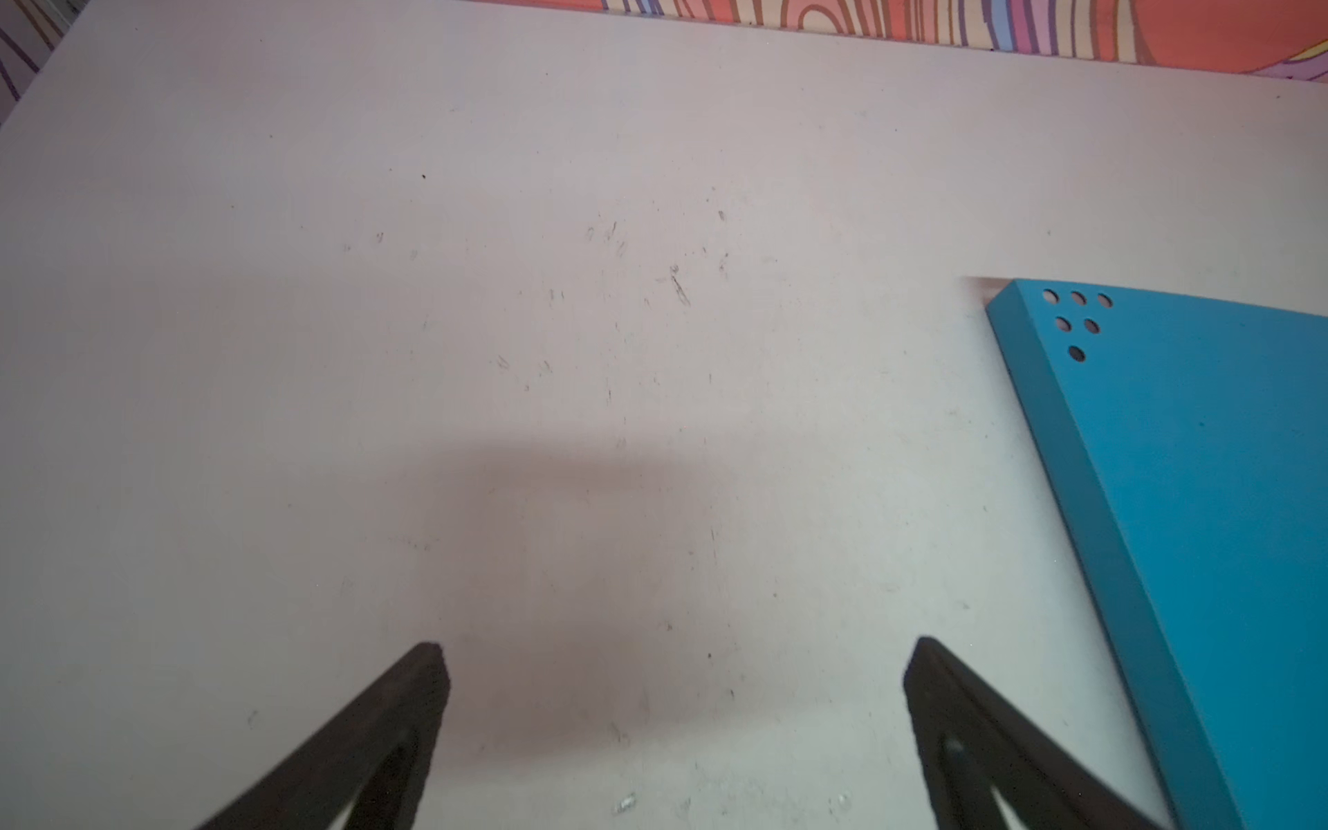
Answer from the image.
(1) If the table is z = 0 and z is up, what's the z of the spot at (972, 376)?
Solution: about 0.0 centimeters
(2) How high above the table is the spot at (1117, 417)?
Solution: about 1.8 centimeters
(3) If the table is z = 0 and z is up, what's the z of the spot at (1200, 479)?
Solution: about 1.7 centimeters
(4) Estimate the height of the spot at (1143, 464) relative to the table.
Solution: about 1.7 centimeters
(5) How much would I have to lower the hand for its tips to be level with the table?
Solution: about 6.6 centimeters
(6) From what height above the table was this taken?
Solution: about 17.3 centimeters
